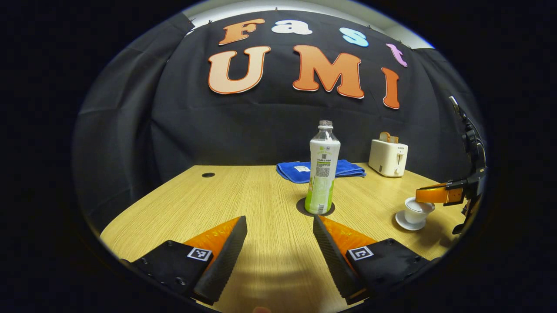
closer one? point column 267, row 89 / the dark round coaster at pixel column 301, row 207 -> dark round coaster at pixel column 301, row 207
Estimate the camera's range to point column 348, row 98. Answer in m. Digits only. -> 0.59
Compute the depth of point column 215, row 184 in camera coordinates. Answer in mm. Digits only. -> 444
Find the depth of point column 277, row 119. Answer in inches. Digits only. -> 25
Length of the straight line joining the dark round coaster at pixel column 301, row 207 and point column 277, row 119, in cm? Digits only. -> 46
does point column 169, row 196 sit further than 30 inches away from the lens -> no
